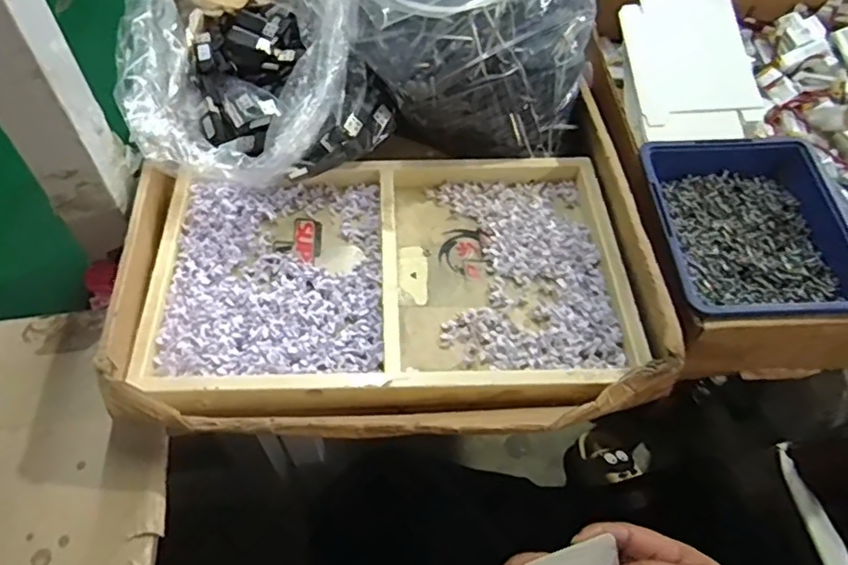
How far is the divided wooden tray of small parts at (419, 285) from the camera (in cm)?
42.6
